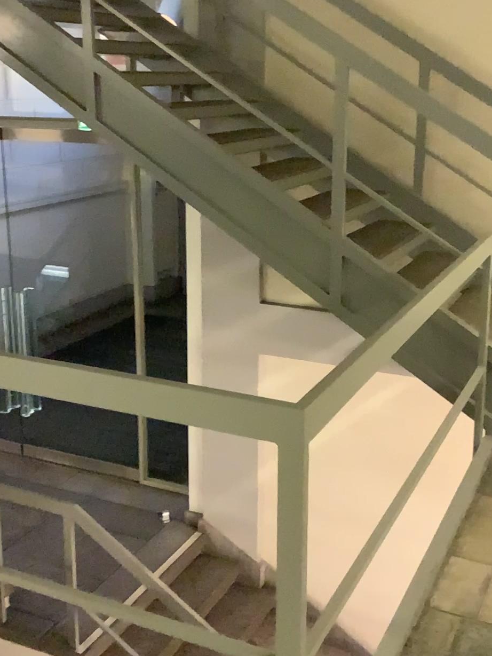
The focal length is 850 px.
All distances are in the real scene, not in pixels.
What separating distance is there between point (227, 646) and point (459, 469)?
134cm

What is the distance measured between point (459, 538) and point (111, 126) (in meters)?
2.49

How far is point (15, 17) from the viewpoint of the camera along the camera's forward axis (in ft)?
13.8

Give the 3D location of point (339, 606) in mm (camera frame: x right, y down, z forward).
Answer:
(221, 656, 2062)

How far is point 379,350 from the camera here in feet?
6.64

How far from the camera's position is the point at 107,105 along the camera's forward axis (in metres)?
4.06

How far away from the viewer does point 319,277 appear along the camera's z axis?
389 centimetres

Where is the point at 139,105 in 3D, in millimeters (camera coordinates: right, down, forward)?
(-517, -1078, 4059)

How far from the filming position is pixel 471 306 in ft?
11.5

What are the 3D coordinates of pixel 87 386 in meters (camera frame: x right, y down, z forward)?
(-0.34, 0.12, 1.82)

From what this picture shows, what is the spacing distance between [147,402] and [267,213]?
226 cm

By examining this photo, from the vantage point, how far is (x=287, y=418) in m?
1.65

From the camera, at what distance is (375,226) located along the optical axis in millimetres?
4476

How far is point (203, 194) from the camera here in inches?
158

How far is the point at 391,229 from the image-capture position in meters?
4.43
